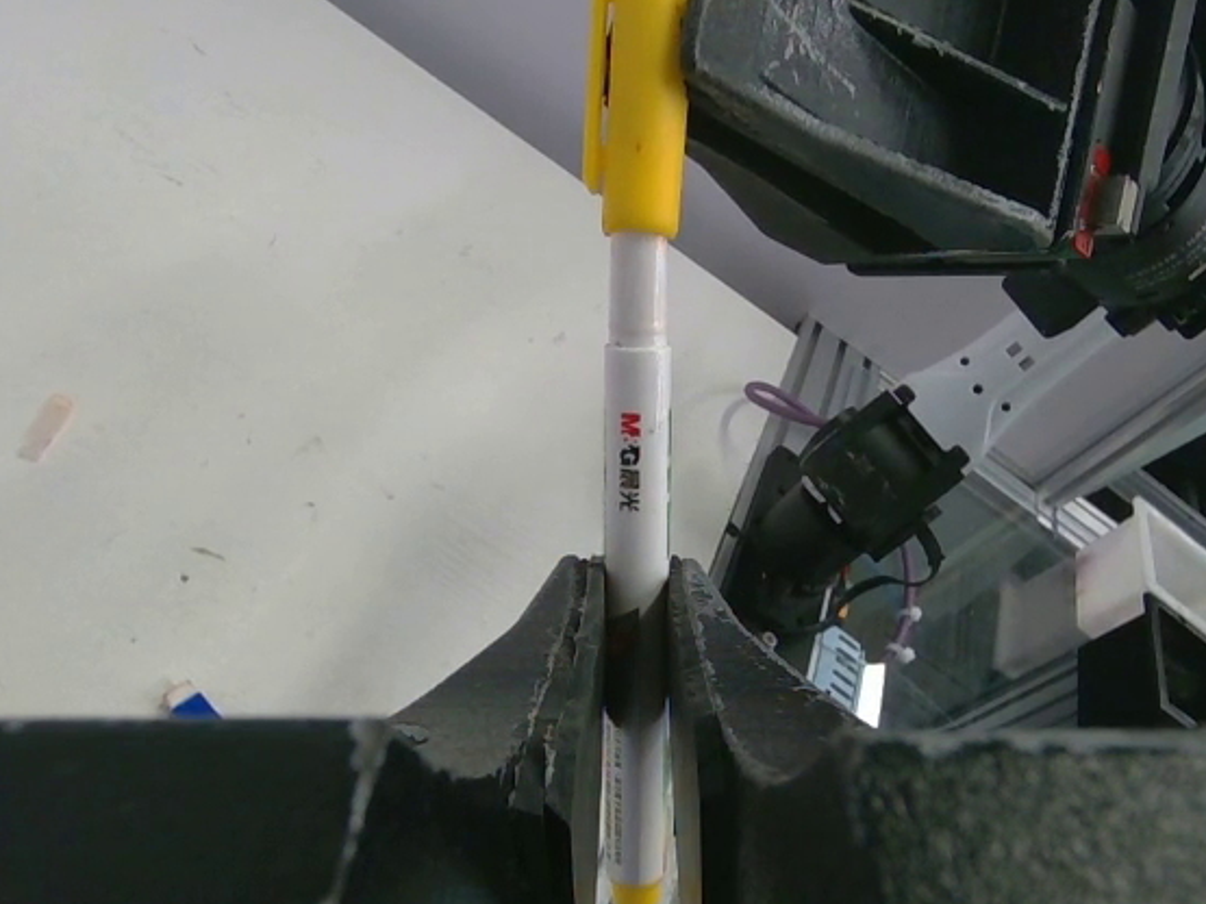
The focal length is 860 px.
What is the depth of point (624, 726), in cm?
13.7
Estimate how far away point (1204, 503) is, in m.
2.55
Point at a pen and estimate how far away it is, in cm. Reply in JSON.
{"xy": [633, 468], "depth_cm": 12.6}
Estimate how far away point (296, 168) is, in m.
0.58
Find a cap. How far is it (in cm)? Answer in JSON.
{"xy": [642, 98], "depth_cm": 11.7}
